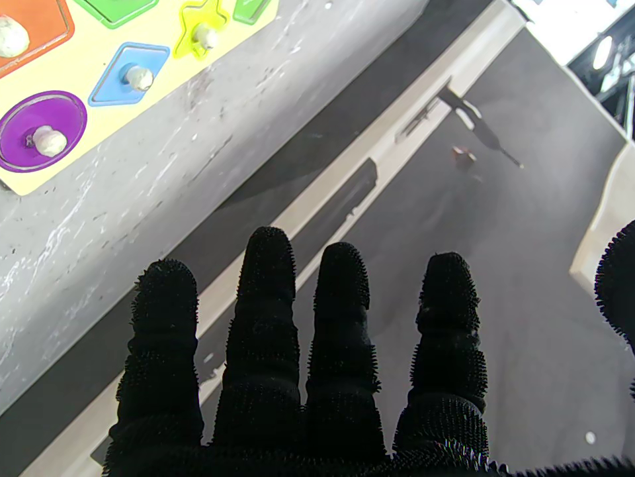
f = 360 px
The purple circle at x=40, y=130 — depth, in millimeters? Return JSON. -> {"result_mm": 185}
How far is the spot at pixel x=196, y=44 to the purple circle at x=40, y=130, in millimeters? Return JSON. -> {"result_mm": 110}
closer to camera: the spot at pixel x=196, y=44 or the spot at pixel x=204, y=175? Return JSON. -> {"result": "spot at pixel x=196, y=44"}
